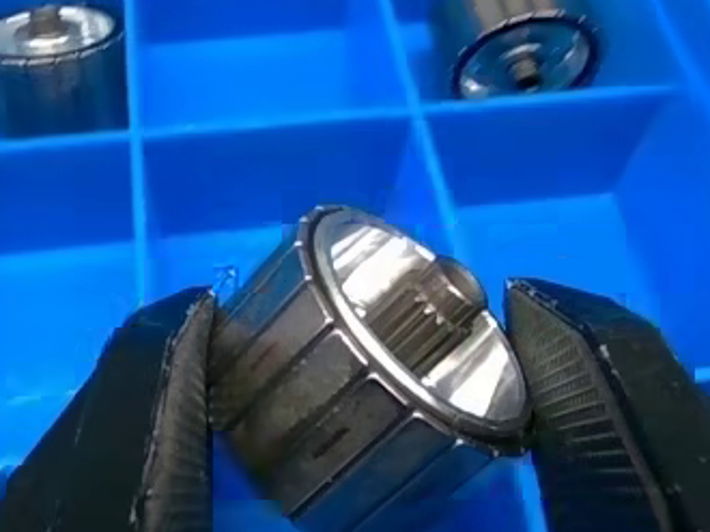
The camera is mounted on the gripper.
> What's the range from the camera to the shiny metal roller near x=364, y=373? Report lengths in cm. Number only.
9.2
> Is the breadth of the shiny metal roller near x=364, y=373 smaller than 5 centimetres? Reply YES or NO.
YES
